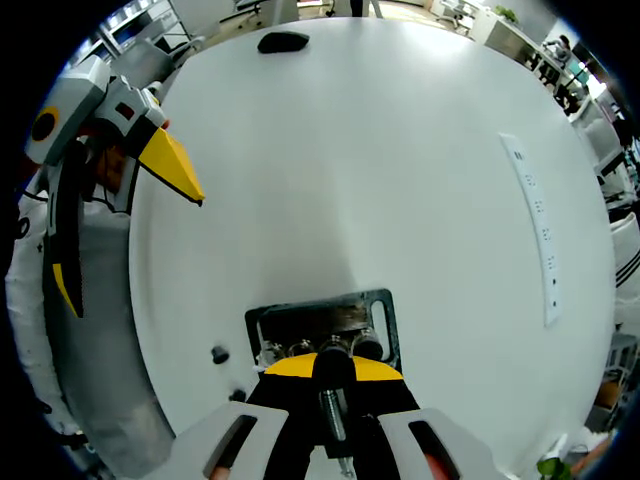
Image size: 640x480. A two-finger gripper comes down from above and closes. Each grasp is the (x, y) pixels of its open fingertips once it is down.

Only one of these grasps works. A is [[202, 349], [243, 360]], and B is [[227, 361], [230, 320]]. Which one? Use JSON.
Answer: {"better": "A", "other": "slips"}

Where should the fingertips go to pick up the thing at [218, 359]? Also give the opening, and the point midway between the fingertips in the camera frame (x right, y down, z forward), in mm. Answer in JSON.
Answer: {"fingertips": [[209, 338], [231, 370]], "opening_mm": 40, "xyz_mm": [-113, 101, 180]}

